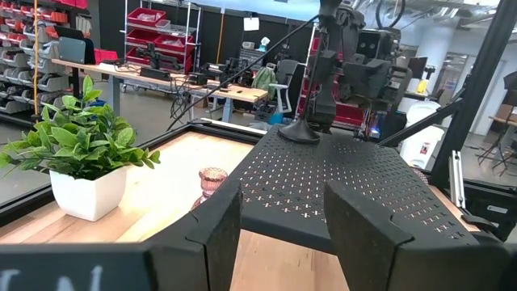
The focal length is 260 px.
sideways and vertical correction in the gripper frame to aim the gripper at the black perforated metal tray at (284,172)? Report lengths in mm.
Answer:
Move 15 mm right and 65 mm down.
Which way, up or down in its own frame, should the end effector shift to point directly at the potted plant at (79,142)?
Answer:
It's down in the gripper's frame.
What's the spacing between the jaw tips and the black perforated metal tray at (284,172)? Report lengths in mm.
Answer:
roughly 173 mm
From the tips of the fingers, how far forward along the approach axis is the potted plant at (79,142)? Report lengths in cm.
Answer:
Around 18.4 cm forward.
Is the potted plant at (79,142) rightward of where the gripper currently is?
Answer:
No
